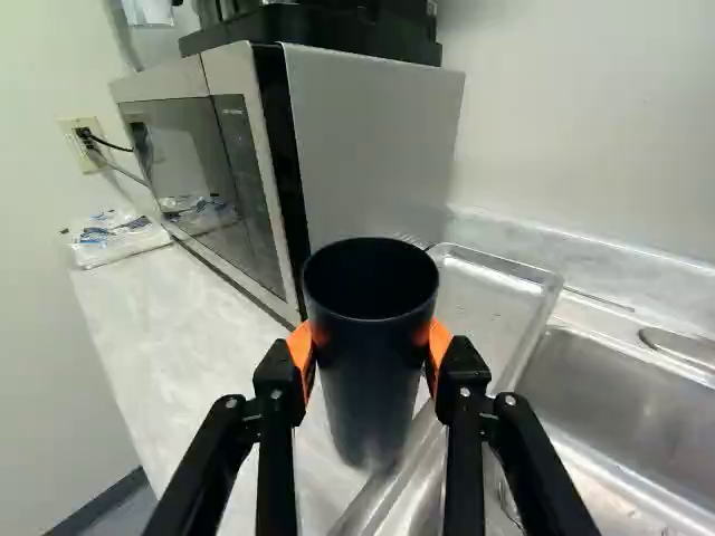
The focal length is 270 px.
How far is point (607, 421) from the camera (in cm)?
39.6
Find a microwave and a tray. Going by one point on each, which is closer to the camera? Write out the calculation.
Microwave: at (279, 150), depth ≈ 23.5 cm
Tray: at (495, 300), depth ≈ 44.4 cm
Compare the depths: 23.5 < 44.4
Closer: microwave
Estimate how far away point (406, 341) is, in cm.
13.8
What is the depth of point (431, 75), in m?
0.359
